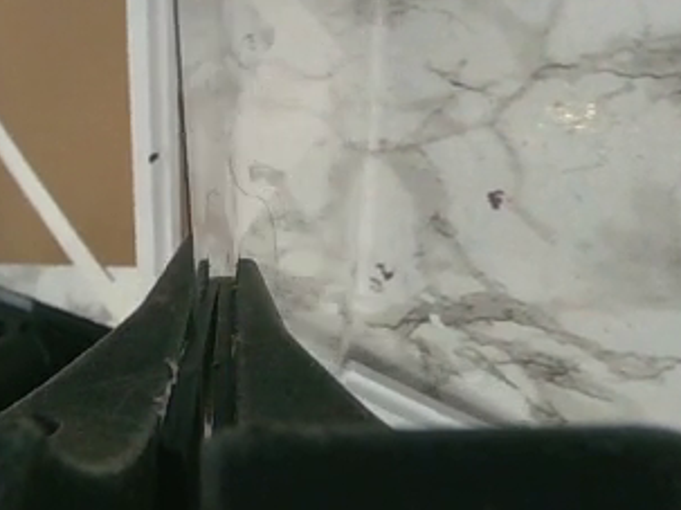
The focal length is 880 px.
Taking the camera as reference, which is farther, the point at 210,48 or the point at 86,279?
the point at 86,279

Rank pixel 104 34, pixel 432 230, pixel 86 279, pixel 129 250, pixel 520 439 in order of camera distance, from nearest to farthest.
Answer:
pixel 520 439 → pixel 432 230 → pixel 104 34 → pixel 129 250 → pixel 86 279

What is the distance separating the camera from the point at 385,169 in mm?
420

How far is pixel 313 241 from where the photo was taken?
0.46 meters

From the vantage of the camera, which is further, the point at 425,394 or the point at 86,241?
the point at 86,241

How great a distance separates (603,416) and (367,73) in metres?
0.18

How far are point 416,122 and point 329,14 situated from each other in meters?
0.07

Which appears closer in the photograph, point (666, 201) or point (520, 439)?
point (520, 439)

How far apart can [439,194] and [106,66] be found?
0.24 meters

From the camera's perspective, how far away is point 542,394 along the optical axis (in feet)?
1.36

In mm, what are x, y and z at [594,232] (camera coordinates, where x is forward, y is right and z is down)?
(365, 101, -10)

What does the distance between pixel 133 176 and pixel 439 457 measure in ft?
1.75

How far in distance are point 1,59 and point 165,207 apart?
0.634ft

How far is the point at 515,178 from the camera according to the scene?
0.38 m

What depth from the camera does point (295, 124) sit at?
1.454 feet

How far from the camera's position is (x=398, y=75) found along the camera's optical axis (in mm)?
394

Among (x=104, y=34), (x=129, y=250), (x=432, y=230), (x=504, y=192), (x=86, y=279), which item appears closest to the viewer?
(x=504, y=192)

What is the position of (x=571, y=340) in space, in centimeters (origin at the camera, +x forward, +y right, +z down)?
(39.3, 9.8, 3.5)

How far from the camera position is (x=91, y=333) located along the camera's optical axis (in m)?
0.65

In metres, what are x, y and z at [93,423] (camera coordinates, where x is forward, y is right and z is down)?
(0.079, -0.022, 0.015)

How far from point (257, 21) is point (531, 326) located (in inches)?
7.73

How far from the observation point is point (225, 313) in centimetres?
11.3

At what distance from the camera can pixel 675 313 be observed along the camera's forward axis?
1.174ft
